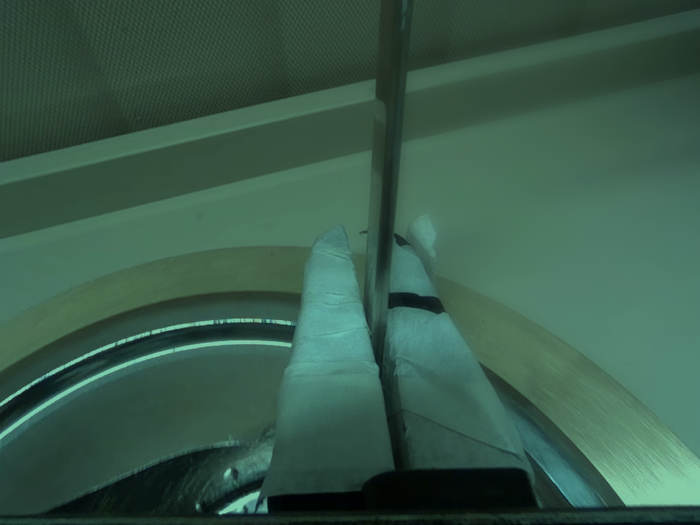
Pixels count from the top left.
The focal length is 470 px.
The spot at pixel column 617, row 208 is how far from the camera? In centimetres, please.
about 20.3 cm
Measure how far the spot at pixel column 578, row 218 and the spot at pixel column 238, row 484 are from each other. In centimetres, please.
about 16.5 cm
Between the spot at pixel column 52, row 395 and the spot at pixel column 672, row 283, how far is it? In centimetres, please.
about 21.9 cm
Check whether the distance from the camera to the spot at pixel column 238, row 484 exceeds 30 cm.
no
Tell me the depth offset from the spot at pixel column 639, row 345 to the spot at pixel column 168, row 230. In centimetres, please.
about 3.1 cm
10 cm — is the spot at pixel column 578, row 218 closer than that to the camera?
no
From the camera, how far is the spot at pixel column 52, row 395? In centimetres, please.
about 14.0 cm
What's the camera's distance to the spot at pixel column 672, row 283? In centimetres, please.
about 18.0 cm
